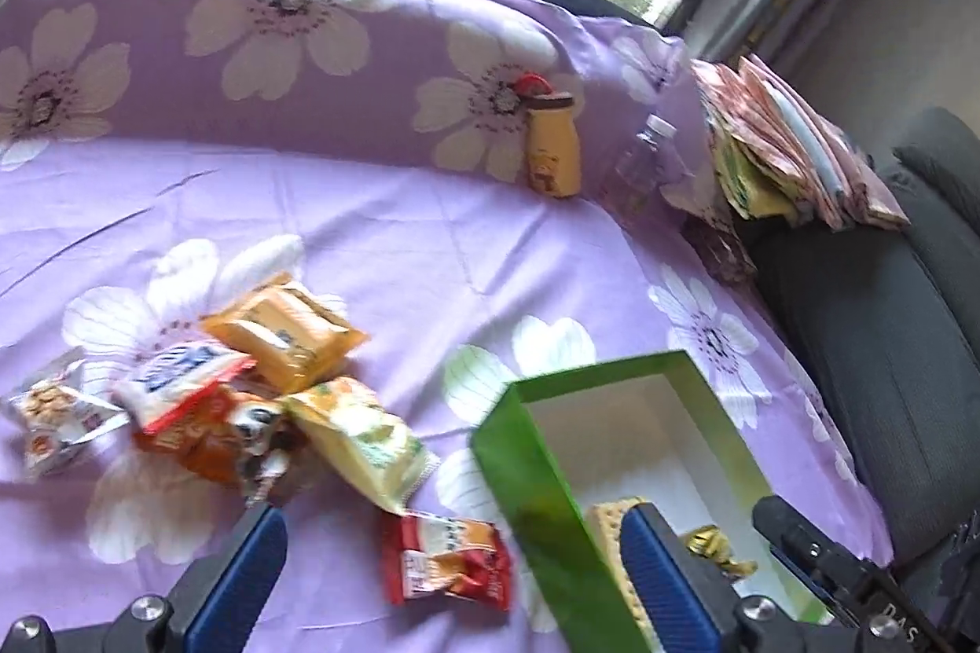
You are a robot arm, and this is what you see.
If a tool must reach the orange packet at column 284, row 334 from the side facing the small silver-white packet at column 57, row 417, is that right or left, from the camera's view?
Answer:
left
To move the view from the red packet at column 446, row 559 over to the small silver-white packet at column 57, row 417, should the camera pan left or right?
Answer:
left
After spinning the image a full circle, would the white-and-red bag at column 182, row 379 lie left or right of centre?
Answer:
left
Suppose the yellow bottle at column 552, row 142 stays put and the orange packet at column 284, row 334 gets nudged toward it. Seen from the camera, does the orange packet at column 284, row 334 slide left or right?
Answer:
right
